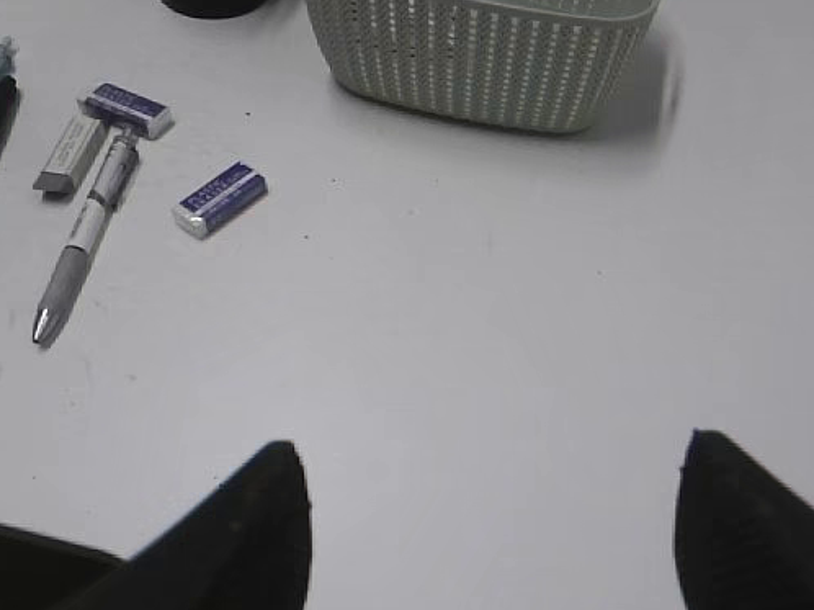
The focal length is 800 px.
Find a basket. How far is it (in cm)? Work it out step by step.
Position in the image: (479, 36)
Endpoints: (321, 51), (635, 51)
Size in the image = 635 - 321 = 314 px
Real size ≈ 18.3 cm
Distance = focal length * real size / size in the image = 800 * 18.3 / 314 = 46.6 cm
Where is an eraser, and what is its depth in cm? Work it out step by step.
Position in the image: (219, 198)
Endpoints: (181, 228), (259, 173)
Size in the image = sqrt((259 - 181)^2 + (228 - 173)^2) = 95 px
Real size ≈ 5.0 cm
Distance = focal length * real size / size in the image = 800 * 5.0 / 95 = 42.1 cm
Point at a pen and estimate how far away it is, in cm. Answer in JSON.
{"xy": [87, 247], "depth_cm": 40.8}
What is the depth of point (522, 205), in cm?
46.5
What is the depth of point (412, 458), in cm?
36.6
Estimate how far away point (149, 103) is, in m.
0.463
